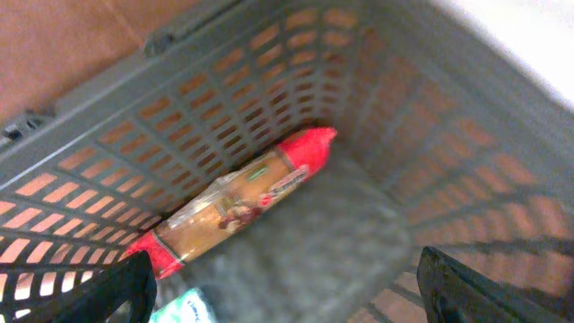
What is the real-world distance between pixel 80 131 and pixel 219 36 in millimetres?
125

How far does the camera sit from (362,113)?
317 mm

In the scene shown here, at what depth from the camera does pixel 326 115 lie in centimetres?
38.3

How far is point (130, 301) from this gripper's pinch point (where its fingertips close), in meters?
0.047

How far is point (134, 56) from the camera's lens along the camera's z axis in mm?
208

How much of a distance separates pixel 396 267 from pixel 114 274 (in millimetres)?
355

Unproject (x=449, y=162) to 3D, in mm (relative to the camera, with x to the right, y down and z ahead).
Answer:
(135, 0, 243)

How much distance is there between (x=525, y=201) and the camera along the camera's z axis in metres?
0.192

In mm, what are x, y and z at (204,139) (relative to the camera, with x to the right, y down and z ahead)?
(-88, -24, 308)

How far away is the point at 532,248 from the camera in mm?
189

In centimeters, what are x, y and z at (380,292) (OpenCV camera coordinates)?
(11.4, 16.1, 35.6)

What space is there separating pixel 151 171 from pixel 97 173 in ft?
0.165

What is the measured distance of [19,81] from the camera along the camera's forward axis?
236 mm

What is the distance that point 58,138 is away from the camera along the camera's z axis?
8.15 inches

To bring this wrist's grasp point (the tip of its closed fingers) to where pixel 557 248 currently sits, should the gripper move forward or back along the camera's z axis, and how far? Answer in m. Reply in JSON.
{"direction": "forward", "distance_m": 0.075}

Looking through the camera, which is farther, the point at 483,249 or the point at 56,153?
the point at 483,249

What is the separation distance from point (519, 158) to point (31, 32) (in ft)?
1.176

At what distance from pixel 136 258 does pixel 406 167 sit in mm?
277

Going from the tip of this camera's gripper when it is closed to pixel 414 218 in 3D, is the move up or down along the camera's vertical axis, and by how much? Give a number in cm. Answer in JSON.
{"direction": "down", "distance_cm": 3.4}

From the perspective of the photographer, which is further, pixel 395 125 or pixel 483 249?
pixel 395 125

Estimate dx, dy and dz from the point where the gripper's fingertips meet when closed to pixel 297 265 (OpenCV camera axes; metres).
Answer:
(0.013, 0.100, 0.283)

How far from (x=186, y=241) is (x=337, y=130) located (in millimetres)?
238

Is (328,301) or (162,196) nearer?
(162,196)

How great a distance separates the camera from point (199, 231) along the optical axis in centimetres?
35.1

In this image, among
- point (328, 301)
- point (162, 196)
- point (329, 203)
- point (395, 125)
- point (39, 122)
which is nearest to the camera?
point (39, 122)

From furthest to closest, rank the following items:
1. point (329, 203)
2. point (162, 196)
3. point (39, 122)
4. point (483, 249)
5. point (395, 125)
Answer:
point (329, 203)
point (162, 196)
point (395, 125)
point (483, 249)
point (39, 122)

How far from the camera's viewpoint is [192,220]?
346mm
